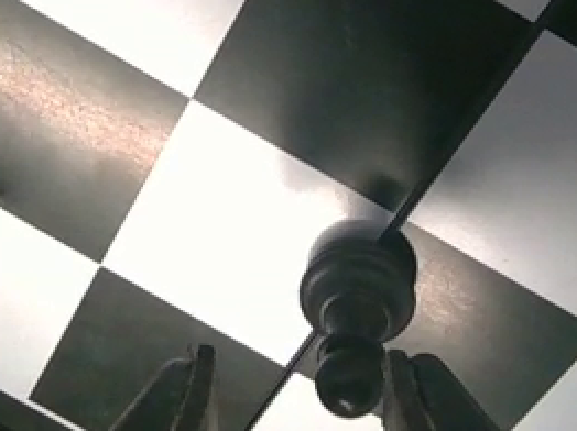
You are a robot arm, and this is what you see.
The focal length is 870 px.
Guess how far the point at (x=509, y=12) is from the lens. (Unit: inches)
4.0 inches

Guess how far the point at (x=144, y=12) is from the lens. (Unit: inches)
4.3 inches

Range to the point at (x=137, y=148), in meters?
0.119 meters

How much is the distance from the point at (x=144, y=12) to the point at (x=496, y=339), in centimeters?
6.7 centimeters

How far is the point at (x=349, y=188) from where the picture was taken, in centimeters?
11.7 centimeters

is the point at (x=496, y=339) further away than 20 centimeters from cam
no

